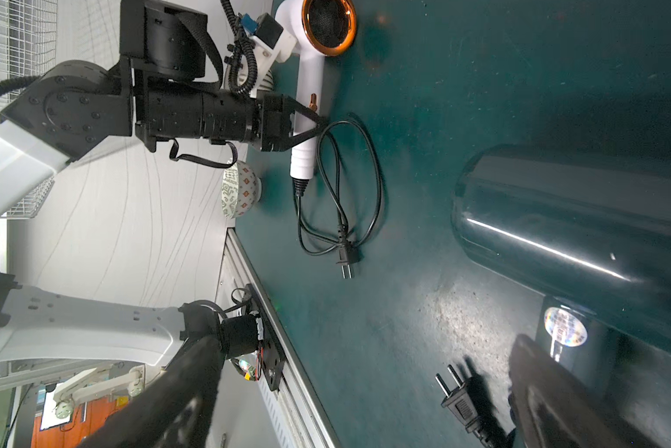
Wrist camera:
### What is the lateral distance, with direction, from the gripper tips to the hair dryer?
Left: 5.6 cm.

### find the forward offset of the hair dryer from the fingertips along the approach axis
About 34.2 cm.

